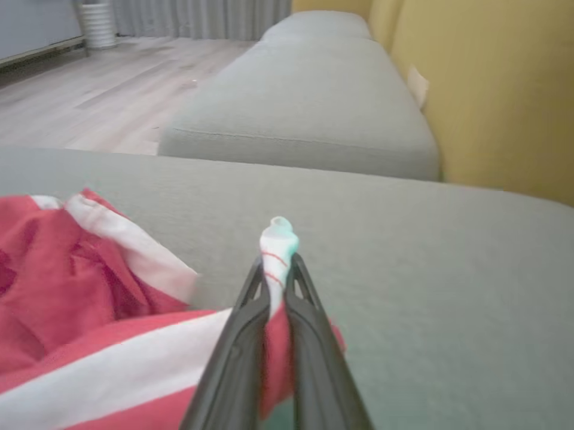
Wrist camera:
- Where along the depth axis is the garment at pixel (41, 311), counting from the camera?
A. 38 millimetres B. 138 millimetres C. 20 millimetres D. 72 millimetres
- B
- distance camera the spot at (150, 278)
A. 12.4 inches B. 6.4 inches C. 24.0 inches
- B
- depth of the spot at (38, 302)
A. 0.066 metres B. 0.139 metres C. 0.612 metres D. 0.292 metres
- B
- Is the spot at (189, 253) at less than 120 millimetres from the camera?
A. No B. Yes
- A
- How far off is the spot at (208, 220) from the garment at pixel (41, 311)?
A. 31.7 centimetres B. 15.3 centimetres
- B
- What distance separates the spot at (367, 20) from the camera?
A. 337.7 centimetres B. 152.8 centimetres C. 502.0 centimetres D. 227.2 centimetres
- D
